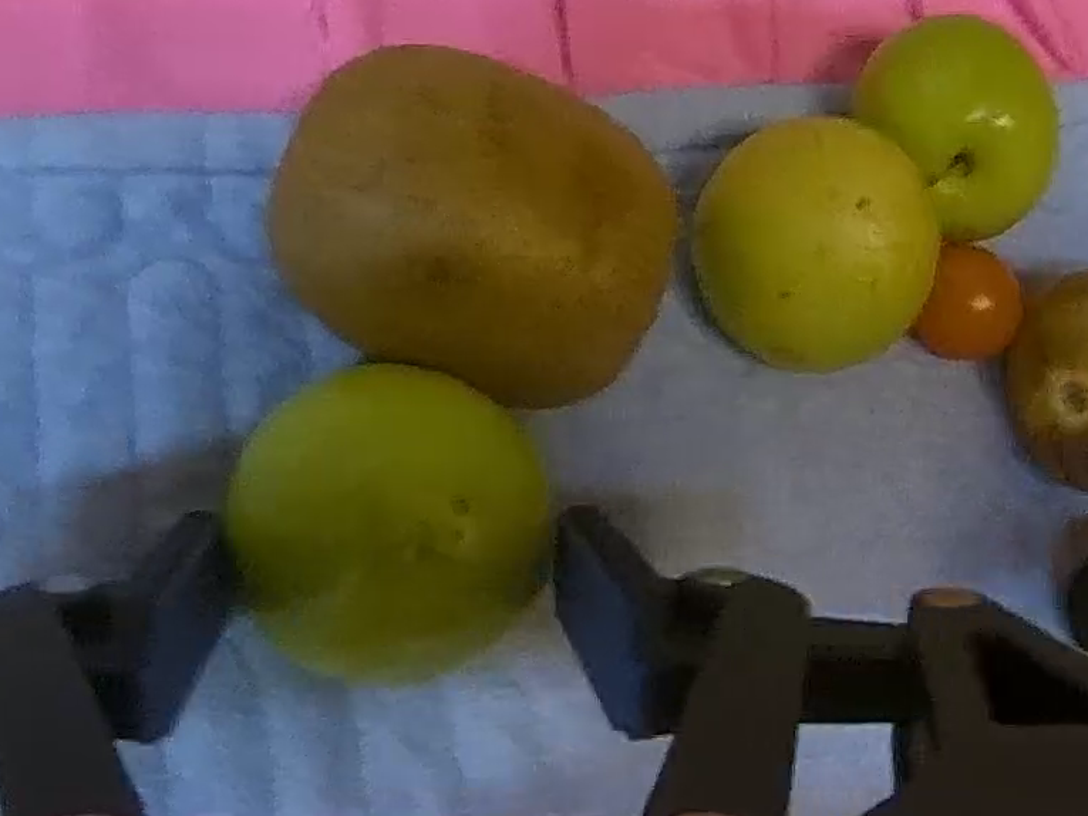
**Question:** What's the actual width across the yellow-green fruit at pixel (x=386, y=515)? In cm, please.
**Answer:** 4.4 cm

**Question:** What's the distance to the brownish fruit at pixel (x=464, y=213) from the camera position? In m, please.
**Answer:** 0.153 m

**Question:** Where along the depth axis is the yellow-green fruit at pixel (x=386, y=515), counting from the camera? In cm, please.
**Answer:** 13.3 cm

